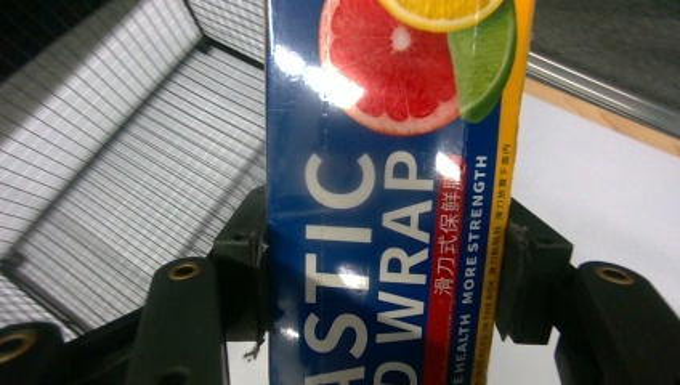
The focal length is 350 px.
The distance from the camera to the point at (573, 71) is 113.7 cm.
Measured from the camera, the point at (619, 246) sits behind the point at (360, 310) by 25.0 cm.
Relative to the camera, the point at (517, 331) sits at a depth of 6.9 cm.
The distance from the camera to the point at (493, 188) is 6.7 cm.
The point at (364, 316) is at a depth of 7.0 cm.
